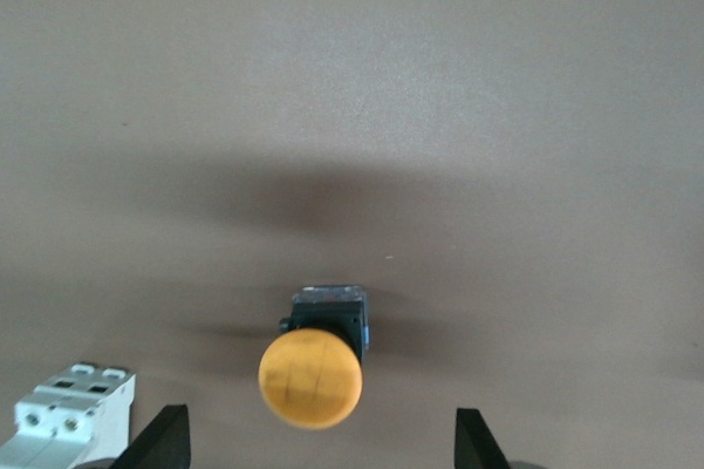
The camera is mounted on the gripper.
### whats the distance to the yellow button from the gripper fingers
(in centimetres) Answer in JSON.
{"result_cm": 1.9}

